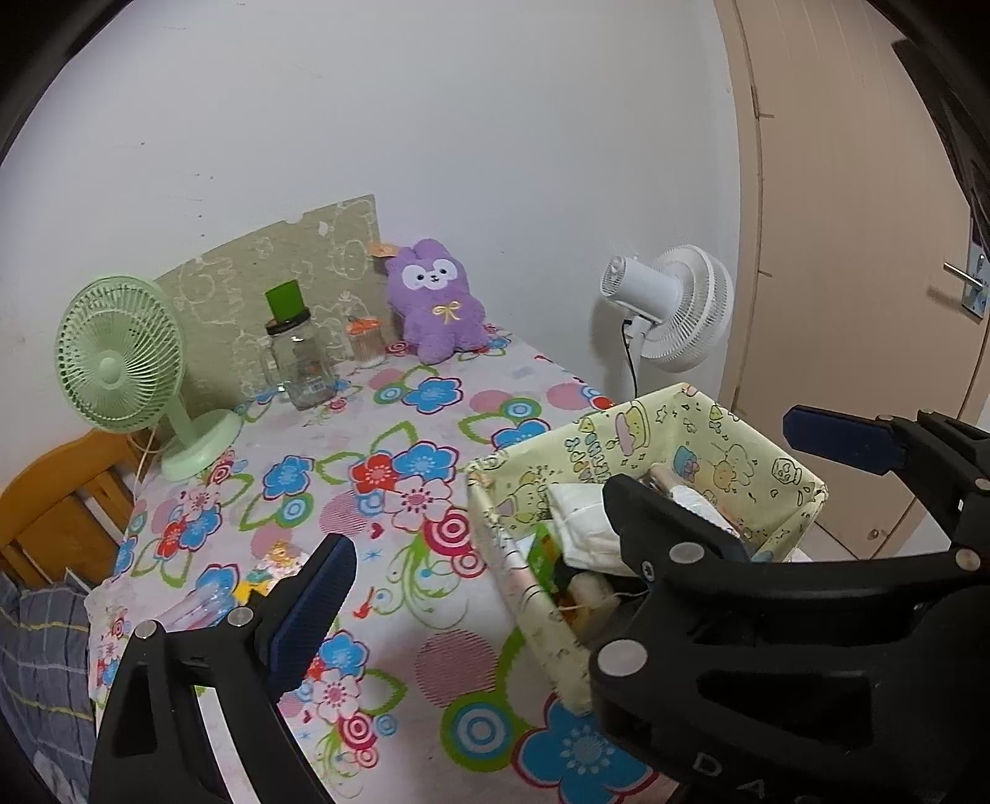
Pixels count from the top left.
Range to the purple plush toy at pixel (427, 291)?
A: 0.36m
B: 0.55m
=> B
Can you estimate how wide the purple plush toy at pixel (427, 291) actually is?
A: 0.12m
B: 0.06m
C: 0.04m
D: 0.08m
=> A
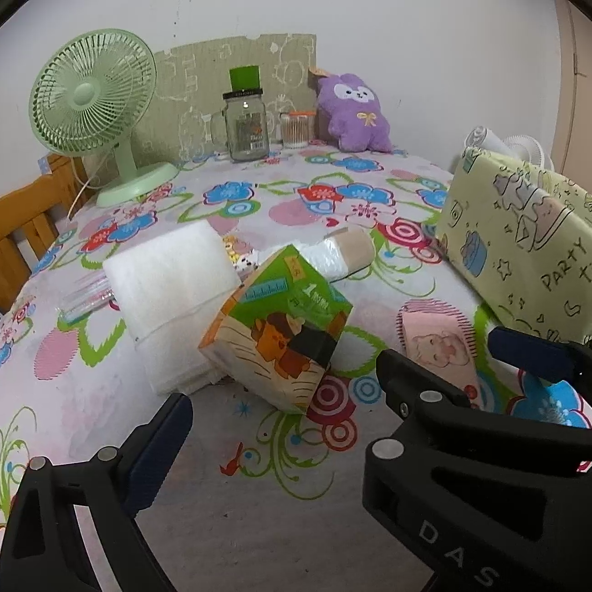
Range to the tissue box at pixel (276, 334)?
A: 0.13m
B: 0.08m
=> A
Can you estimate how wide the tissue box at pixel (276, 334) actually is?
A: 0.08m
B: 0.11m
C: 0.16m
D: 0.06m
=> D
